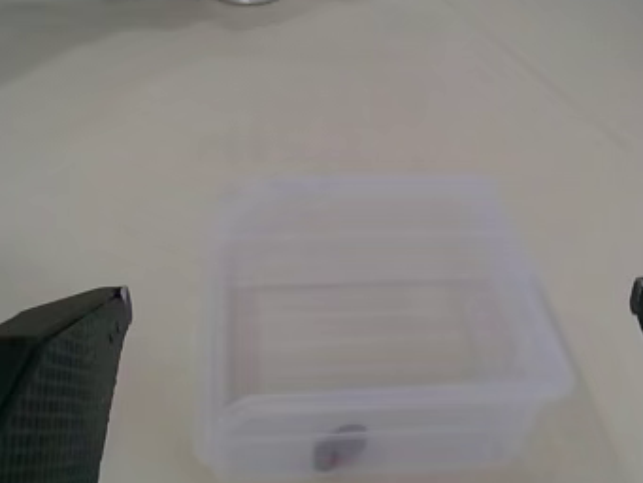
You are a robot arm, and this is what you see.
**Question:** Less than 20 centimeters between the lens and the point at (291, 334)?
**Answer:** No

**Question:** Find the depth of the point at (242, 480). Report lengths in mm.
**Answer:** Close to 222 millimeters.

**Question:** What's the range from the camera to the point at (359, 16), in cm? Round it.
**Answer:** Approximately 48 centimeters.

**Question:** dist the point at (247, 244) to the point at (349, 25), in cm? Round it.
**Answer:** Estimated: 22 centimeters.

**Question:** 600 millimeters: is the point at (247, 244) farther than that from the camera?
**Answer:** No

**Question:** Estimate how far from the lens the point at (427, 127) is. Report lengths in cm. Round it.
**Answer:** Depth: 38 centimeters.

